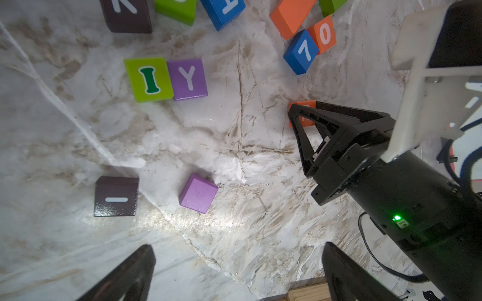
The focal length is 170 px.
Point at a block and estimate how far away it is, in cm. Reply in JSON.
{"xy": [148, 72], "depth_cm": 12.8}
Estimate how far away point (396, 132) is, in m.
0.118
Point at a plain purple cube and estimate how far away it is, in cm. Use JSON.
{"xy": [198, 193], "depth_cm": 17.0}
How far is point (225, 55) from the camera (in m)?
0.167
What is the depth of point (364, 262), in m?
0.394
